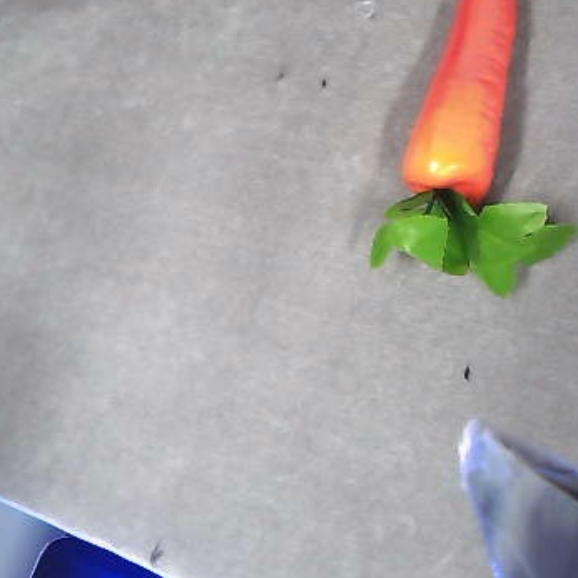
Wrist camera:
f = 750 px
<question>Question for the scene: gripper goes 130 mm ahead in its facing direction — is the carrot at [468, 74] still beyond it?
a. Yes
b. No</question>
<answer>a</answer>
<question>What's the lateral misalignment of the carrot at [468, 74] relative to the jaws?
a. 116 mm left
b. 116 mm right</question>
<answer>b</answer>
